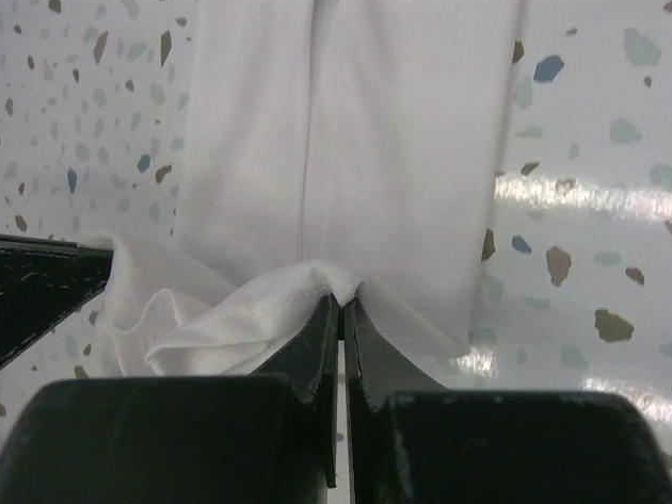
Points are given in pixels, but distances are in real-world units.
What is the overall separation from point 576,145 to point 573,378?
0.123 metres

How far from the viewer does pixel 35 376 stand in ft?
1.337

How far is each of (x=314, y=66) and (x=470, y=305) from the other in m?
0.181

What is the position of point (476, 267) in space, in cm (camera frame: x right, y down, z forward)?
(8.0, 0.9, 23.7)

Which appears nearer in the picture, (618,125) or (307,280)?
(307,280)

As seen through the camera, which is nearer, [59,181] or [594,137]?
[594,137]

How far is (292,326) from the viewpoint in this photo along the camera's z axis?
0.160 m

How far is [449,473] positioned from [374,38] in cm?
27.2

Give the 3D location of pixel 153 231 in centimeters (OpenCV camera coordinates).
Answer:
(-14.6, -1.6, 33.8)

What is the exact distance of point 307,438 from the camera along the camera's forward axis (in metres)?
0.051

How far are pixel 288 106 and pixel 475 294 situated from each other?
17.2cm

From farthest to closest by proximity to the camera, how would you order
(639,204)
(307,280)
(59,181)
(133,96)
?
1. (59,181)
2. (133,96)
3. (639,204)
4. (307,280)

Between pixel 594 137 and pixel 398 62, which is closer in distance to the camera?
pixel 594 137

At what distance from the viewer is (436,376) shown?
0.248m

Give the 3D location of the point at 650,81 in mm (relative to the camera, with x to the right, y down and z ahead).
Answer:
(154, -84, 201)

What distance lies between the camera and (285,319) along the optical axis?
0.159 m

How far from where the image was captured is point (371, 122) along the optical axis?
0.853 feet

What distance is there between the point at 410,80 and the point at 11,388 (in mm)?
476

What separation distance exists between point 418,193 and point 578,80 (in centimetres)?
10.1

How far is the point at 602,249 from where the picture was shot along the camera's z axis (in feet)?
0.694

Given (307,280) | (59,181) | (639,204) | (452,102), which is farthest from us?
(59,181)

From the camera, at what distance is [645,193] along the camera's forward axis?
203 millimetres

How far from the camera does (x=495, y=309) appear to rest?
0.766 ft
